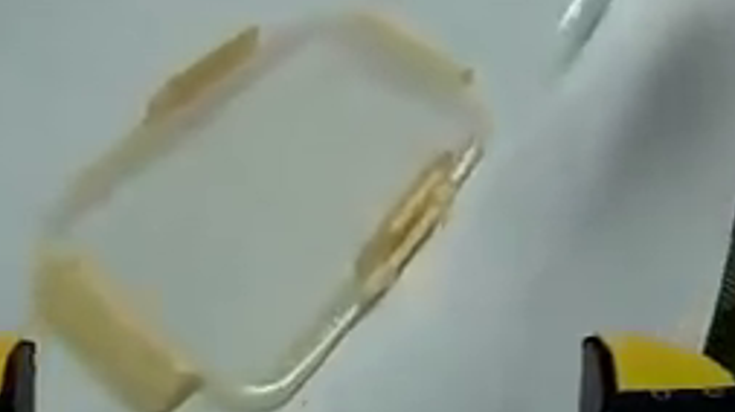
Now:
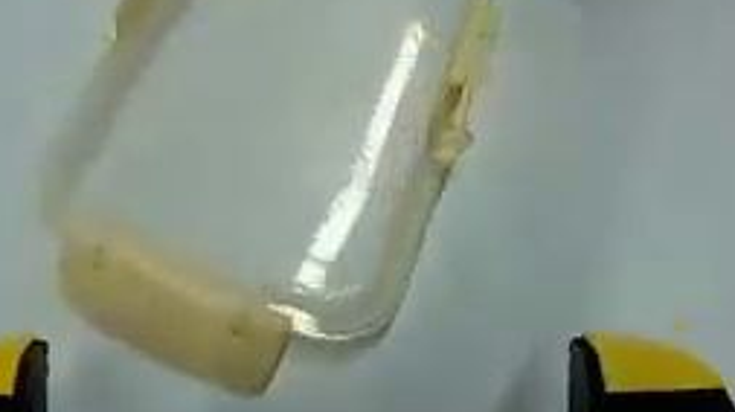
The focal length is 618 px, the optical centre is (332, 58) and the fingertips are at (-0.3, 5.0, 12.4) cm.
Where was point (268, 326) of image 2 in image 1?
[185, 371]
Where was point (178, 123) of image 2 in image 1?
[169, 203]
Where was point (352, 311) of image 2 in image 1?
[251, 382]
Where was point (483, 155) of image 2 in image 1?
[404, 298]
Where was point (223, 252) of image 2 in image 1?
[169, 307]
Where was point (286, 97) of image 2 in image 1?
[259, 209]
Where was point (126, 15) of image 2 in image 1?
[158, 106]
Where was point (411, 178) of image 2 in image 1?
[334, 297]
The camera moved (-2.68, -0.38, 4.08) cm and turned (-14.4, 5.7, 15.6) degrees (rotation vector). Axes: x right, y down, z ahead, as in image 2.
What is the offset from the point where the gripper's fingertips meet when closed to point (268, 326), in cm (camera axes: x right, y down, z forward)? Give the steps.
Match in image 1: (185, 371)
Lens distortion: too large to triangulate
Estimated depth ~ 14.4 cm
Right of the camera ~ -1.6 cm
Down from the camera ~ 6.7 cm
From the fingertips = (right, down, depth) - fingertips = (-1.6, 6.7, 14.4) - (-0.3, 5.0, 12.4) = (-1.3, 1.7, 2.0) cm
Would the fingertips close on that exact spot? no
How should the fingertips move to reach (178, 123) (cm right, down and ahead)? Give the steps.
Match in image 1: (169, 203)
Lens distortion: small
With the camera's turn undone = (169, 203) rotated by (14.4, -5.7, -15.6) degrees = (133, 95)
Disparity in x = 133 - 178 = -45 px
Pixels from centre = 133 - 332 = -199 px
Depth = (focal length * move right - pixels from centre * move ahead) / disparity = (618 * (-2.68) - (-199) * 4.08) / (-45) = (-1656.24 - (-811.92)) / (-45) = -844.32 / (-45) = 18.8 cm
Right of the camera = (x - centre x) * depth / focal length = (178 - 332) * 18.8 / 618 = -4.7 cm
Down from the camera = (y - centre y) * depth / focal length = (123 - 58) * 18.8 / 618 = 2.0 cm
From the fingertips = (right, down, depth) - fingertips = (-4.7, 2.0, 18.8) - (-0.3, 5.0, 12.4) = (-4.4, -3.0, 6.4) cm
Would the fingertips close on that exact spot? no
